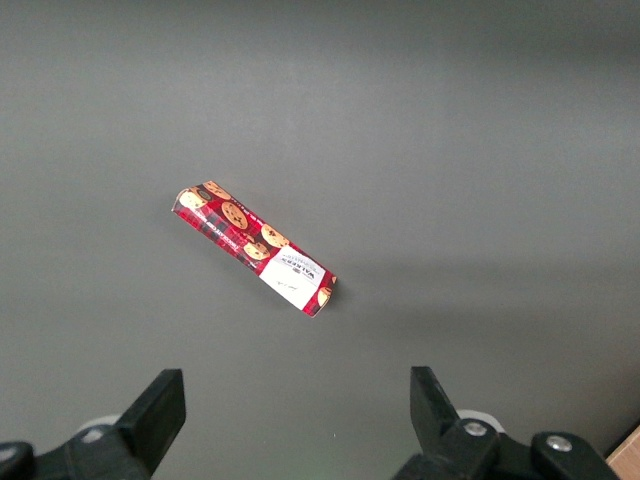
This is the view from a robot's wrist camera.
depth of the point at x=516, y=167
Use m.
Maybe 0.539 m.
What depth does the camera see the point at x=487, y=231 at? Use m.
It's roughly 0.561 m from the lens.
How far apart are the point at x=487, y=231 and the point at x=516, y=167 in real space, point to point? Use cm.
I'd say 9.7 cm.
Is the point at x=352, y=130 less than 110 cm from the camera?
Yes
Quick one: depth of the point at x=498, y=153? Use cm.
About 53.5 cm from the camera.
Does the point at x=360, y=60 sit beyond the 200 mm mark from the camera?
Yes
